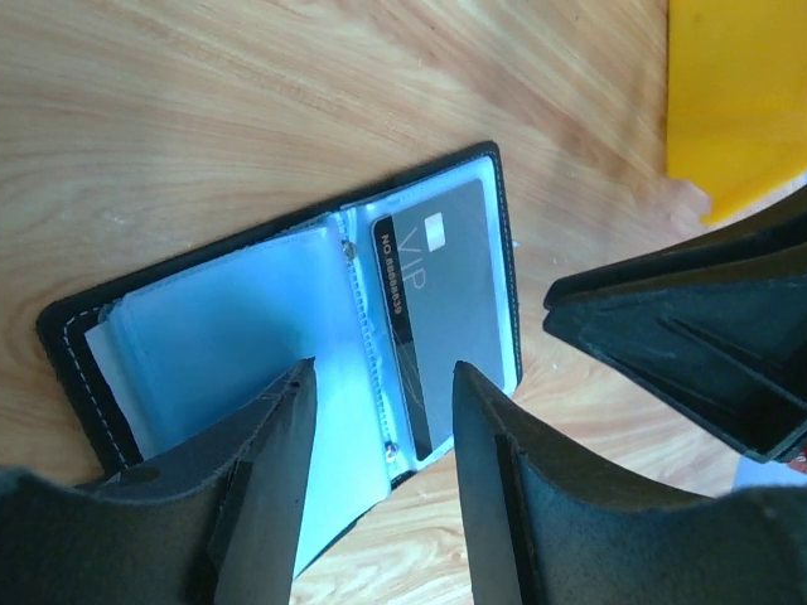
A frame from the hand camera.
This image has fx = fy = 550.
Q: Would turning the camera right reduce the error in centring the yellow bin located at (x=772, y=57)?
A: Yes.
Q: To push the stitched black cover located at (x=67, y=320) aside, should the gripper travel along the right or left part of the frame?
A: Left.
